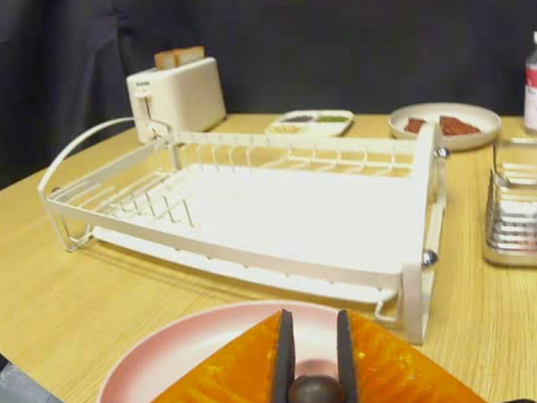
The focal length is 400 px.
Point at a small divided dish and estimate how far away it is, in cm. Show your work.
Pixel: (309, 122)
Edge pixels: (269, 124), (350, 124)
Apparent size = 350 − 269 = 81 px
Real size ≈ 15.4 cm
Distance from the camera = focal length × real size / apparent size = 400 × 15.4 / 81 = 76.0 cm
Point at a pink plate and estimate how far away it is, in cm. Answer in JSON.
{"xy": [161, 363], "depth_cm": 21.3}
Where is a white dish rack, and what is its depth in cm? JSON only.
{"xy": [251, 214], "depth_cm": 44.6}
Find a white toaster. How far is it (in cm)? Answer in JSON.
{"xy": [177, 95], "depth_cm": 68.6}
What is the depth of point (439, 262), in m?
0.323
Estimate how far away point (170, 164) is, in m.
0.586
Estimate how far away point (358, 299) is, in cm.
27.8
